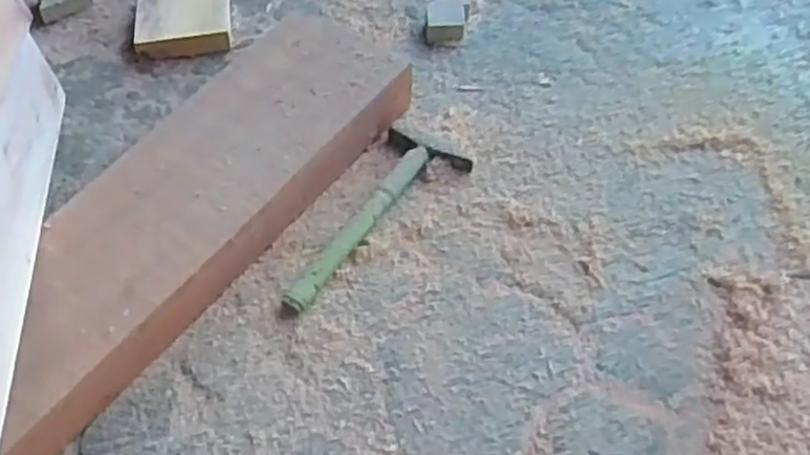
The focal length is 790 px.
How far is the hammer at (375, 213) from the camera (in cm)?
74.8
